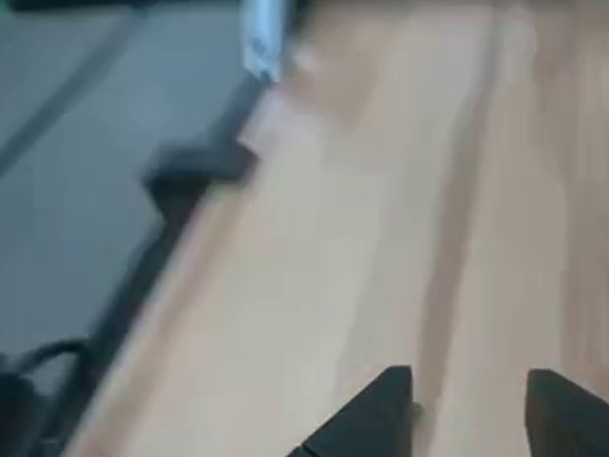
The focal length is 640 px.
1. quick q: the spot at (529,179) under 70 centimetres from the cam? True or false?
True.
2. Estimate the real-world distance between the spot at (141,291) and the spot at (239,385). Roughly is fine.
About 8 centimetres.
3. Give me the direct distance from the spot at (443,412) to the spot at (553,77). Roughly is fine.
About 23 centimetres.
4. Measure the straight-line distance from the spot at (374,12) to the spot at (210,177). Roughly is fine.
About 20 centimetres.
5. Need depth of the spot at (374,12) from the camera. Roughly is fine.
About 47 centimetres.
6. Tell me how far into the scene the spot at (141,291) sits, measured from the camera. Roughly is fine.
About 32 centimetres.
